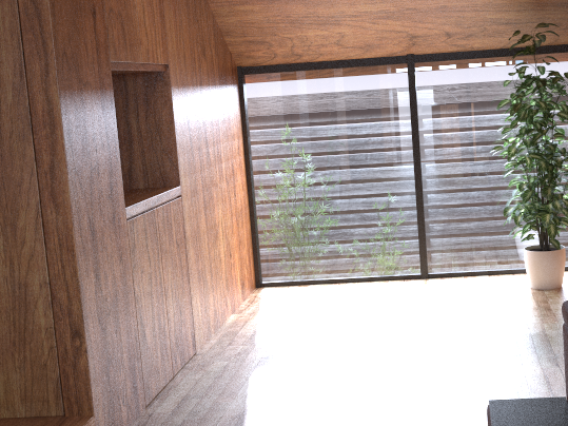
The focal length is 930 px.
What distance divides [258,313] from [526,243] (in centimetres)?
193

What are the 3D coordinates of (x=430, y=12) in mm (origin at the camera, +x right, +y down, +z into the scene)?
(924, -1271, 5827)

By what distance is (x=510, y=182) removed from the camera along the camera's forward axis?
19.4 feet

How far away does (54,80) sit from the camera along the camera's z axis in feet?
11.8

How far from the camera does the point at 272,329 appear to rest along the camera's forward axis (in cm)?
551

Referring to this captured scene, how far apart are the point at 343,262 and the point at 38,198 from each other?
3247 mm

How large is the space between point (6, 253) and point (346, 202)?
10.5 ft

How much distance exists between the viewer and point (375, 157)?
6.46 metres

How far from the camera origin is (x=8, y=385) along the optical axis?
381cm

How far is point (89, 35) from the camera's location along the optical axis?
3917mm

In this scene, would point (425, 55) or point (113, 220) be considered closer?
point (113, 220)

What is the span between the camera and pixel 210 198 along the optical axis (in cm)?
562

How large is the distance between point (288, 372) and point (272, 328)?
0.89m

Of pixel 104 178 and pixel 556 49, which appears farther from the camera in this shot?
pixel 556 49

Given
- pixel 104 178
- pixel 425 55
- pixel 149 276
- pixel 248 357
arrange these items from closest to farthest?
pixel 104 178, pixel 149 276, pixel 248 357, pixel 425 55

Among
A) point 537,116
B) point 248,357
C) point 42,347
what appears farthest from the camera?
point 537,116

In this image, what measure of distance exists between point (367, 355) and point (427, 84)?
7.50 ft

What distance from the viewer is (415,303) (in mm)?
5813

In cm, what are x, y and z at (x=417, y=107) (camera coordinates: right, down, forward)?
(92, -73, 636)

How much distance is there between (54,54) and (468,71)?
11.2 feet

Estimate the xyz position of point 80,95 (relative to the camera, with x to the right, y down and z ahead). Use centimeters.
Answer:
(-80, -47, 380)

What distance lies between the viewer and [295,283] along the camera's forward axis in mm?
6665

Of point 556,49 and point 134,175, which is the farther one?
point 556,49
